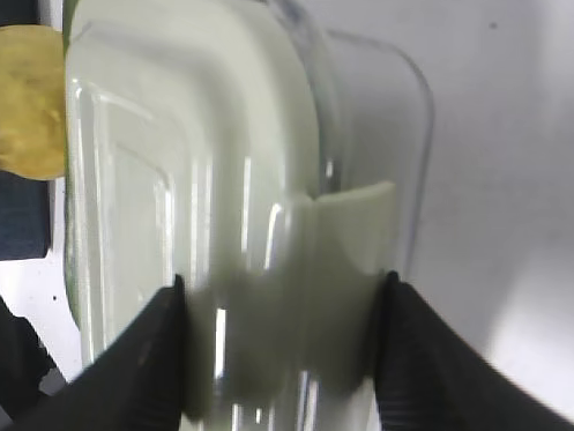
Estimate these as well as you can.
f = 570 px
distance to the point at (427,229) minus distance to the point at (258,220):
54 mm
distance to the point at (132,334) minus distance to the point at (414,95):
-48 mm
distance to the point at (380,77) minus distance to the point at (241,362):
44 mm
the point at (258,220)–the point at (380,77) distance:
71 mm
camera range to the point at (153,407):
85 mm
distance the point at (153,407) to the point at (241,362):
21 mm
